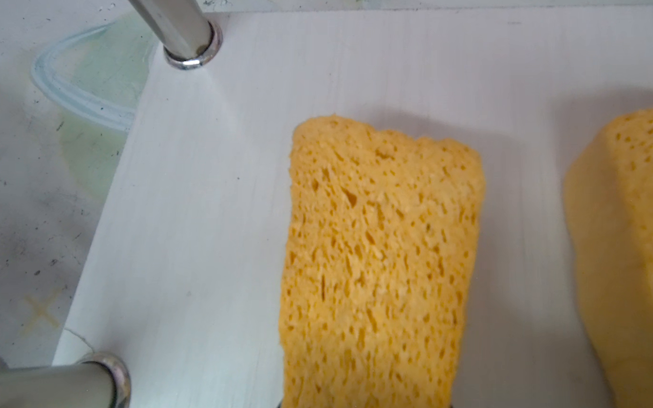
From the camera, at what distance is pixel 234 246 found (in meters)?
0.135

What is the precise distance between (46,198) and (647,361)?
13.29 inches

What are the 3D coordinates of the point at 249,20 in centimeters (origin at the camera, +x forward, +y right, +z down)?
(18.1, -3.8, -8.9)

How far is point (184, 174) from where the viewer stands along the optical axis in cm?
15.3

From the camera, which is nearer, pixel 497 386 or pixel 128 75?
pixel 497 386

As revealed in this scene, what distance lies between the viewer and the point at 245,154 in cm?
15.1

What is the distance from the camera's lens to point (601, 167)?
0.092 metres

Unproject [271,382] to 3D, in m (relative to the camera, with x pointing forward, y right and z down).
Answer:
(0.113, -0.019, 0.060)

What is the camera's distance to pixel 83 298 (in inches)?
5.56

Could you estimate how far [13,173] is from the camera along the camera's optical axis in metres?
0.267

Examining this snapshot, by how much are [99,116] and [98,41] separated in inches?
2.93

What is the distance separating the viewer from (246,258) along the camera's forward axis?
13.3 cm

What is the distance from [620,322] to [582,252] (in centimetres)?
2.5

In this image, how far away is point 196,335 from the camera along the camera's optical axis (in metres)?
0.126

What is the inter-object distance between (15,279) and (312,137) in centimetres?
25.1

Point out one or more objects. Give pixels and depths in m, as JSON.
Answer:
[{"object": "orange sponge", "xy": [376, 273], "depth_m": 0.074}]

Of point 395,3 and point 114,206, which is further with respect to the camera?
point 395,3

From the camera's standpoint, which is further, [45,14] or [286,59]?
[45,14]
